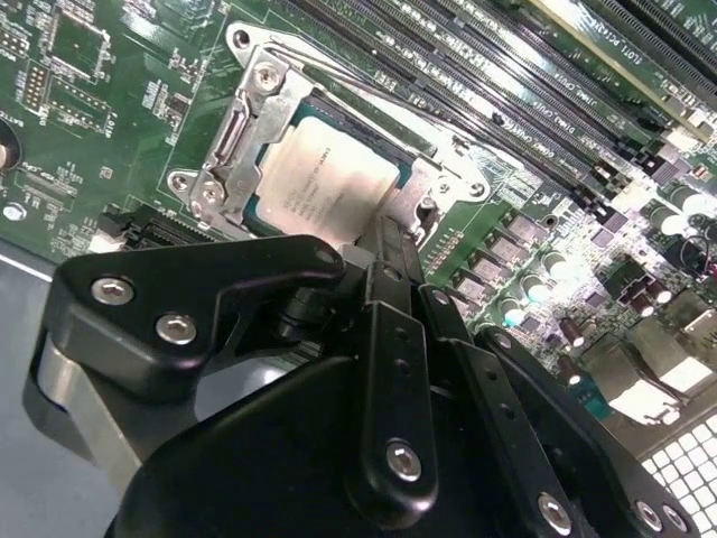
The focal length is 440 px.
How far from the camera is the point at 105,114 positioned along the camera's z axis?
0.506 ft

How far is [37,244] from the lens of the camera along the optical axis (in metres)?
0.182

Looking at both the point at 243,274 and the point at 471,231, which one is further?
the point at 471,231

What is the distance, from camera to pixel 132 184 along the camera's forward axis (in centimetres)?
16.7

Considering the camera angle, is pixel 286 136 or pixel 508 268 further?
pixel 508 268

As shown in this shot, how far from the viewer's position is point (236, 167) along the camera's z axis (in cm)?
15.6

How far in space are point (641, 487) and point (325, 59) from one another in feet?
0.456

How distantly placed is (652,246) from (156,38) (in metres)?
0.195

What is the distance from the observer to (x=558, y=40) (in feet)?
0.449

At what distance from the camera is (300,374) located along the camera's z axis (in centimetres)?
8.0

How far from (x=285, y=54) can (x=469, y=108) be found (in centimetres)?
6.3

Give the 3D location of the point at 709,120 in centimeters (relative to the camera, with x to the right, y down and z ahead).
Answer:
(11.9, -4.9, 14.8)

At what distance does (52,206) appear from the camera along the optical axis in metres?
0.173

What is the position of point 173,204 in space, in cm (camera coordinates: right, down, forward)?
(-7.1, -2.4, 17.1)

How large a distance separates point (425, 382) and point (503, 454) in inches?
0.69

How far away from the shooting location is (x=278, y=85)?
0.142 m

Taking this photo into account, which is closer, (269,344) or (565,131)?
(269,344)

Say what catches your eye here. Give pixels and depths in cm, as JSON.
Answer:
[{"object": "cpu", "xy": [332, 179], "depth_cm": 15.5}, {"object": "motherboard", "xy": [90, 101], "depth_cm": 15.2}]
